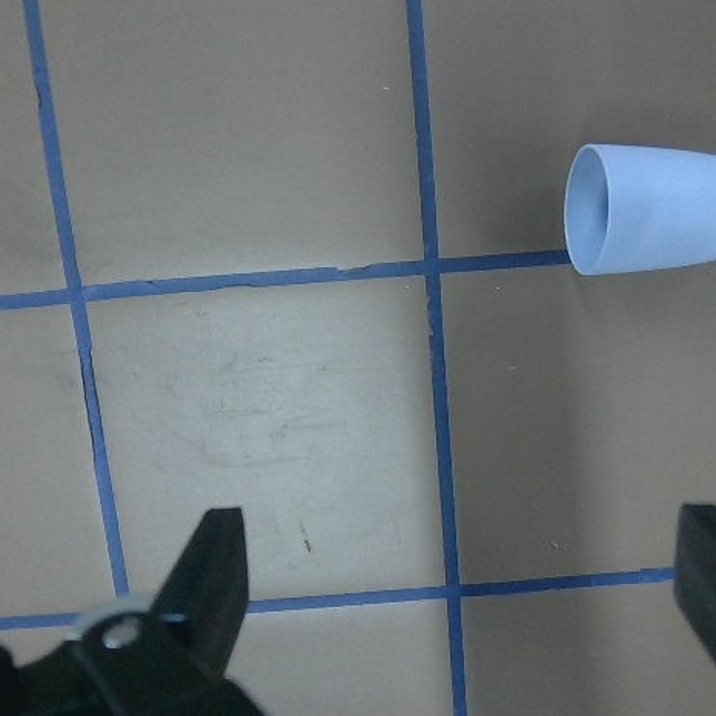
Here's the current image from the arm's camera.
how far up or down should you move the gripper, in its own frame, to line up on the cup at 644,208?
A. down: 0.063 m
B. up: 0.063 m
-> B.
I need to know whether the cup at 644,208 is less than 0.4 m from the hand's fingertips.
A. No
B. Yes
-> B.
